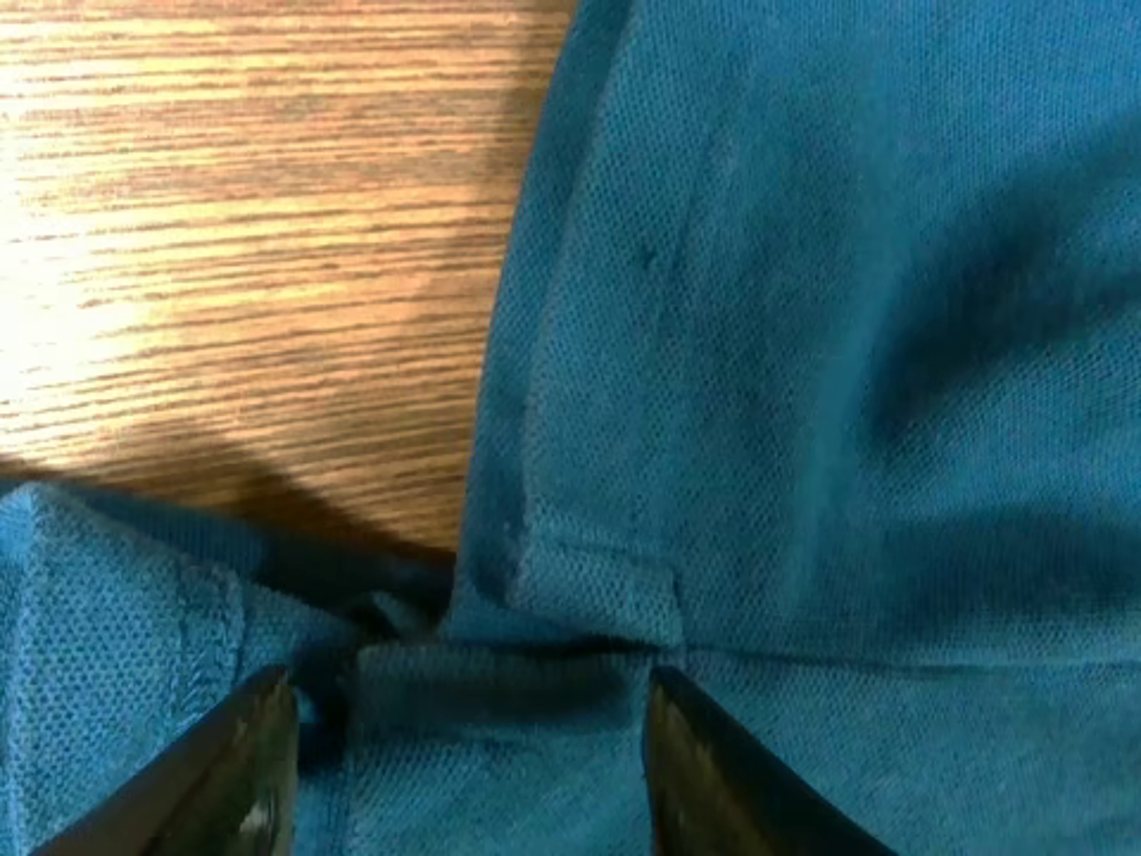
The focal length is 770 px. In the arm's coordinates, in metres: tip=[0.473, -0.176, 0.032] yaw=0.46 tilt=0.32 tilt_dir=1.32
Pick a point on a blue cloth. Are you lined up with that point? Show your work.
Blue cloth: at (852, 467)
Spot straight below the gripper: (457, 674)
Gap right in the image ~ 0.068 m
Gap up in the image ~ 0.022 m
Image right, in the arm's axes = (cos(yaw), sin(yaw)) = (cos(0.46), sin(0.46)) = (0.896, 0.444)
Image up, in the arm's axes = (-sin(yaw), cos(yaw)) = (-0.444, 0.896)
Move = gap right * image right + gap up * image up = 0.068 * (0.896, 0.444) + 0.022 * (-0.444, 0.896) = (0.051, 0.050) m
New position = tip + move = (0.473, -0.176) + (0.051, 0.050) = (0.524, -0.126) m
Length of the move = sqrt(0.051**2 + 0.050**2) = 0.071 m
Lined up (within 0.02 m)? 0.071 >= 0.02, so no
